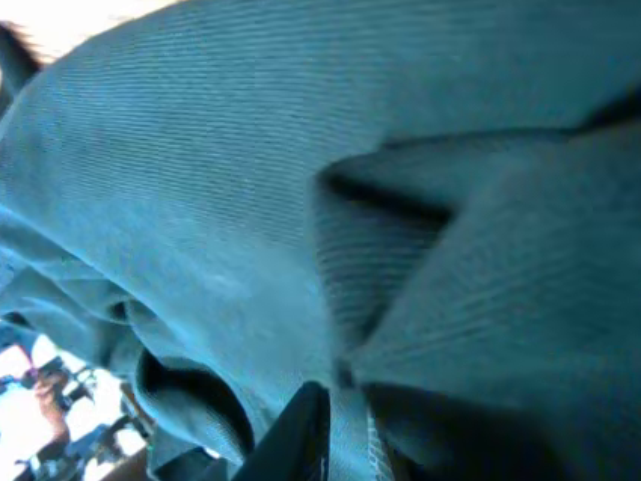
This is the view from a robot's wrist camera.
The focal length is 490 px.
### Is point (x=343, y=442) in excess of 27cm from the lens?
Nope

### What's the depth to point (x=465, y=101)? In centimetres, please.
6.2cm

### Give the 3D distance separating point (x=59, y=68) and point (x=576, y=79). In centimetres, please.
12.7cm

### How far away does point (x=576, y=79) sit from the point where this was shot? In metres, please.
0.053m

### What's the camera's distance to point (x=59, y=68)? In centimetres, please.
13.0cm

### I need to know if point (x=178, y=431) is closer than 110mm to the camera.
Nope

